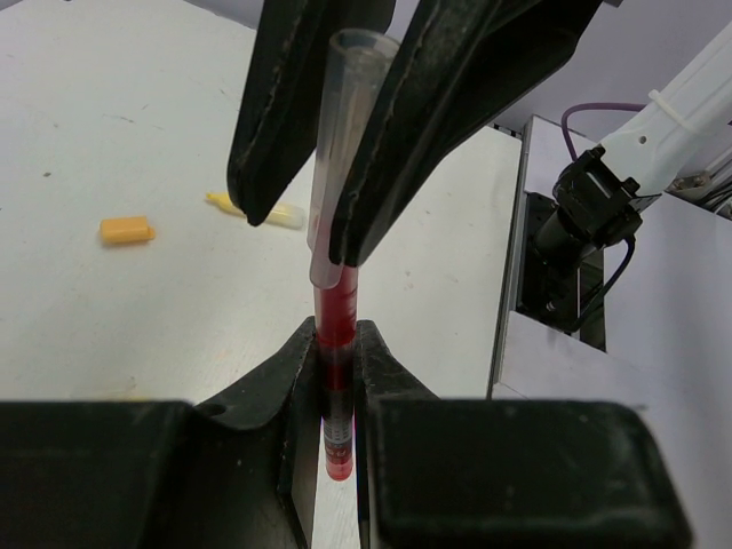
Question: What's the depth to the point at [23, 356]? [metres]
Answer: 0.343

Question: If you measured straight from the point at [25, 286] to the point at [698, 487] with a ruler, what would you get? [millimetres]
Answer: 641

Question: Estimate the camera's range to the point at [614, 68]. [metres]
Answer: 0.632

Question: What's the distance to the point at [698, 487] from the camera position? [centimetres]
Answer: 42.9

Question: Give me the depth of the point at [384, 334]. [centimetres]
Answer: 43.5

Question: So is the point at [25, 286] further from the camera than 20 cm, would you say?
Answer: yes

